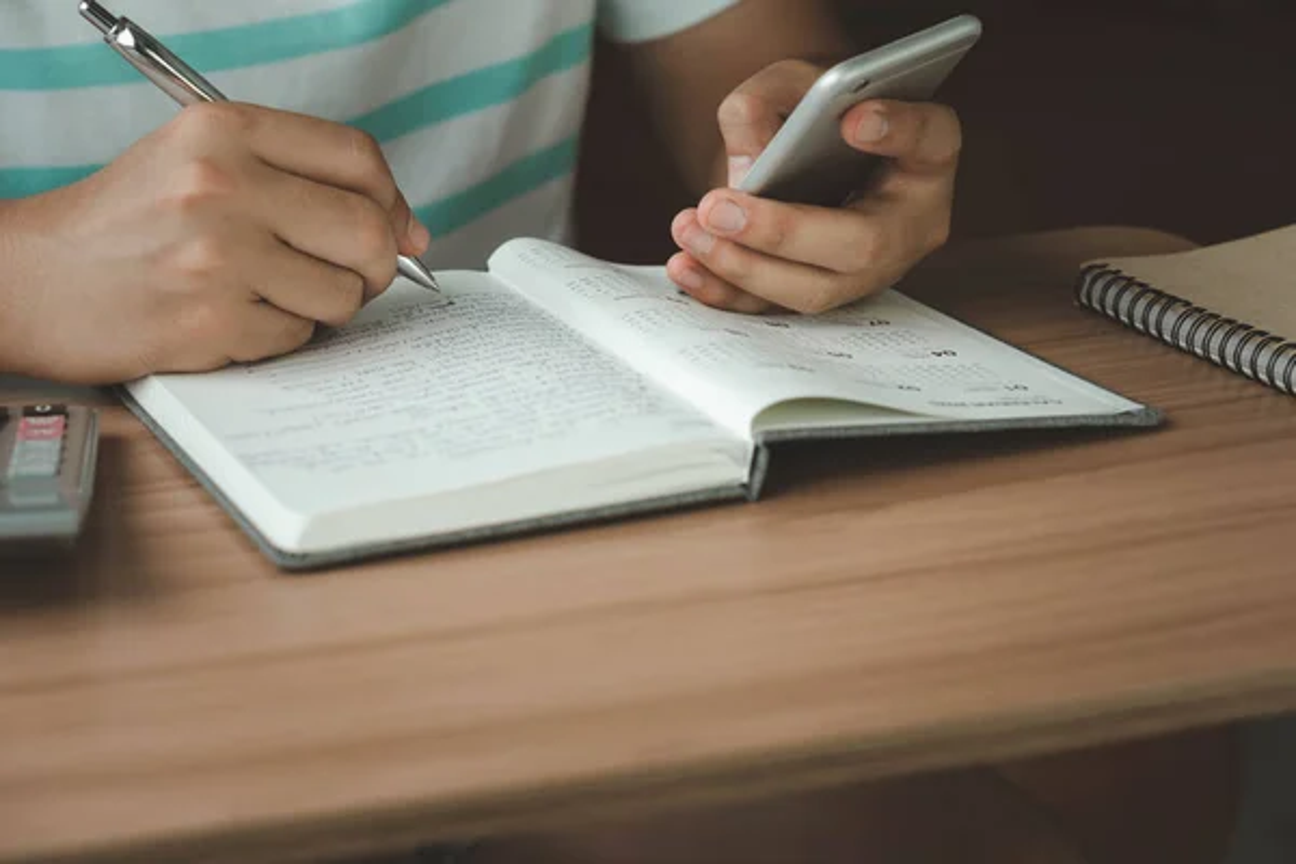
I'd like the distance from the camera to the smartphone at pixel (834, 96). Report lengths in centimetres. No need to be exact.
91 centimetres or so.
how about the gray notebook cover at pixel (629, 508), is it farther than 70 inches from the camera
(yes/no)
No.
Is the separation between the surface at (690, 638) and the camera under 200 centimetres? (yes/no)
Yes.
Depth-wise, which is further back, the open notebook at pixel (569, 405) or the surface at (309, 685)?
The open notebook at pixel (569, 405) is farther.
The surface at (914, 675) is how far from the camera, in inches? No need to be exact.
Its depth is about 28 inches.
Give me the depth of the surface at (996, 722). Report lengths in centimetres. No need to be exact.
Depth: 70 centimetres.
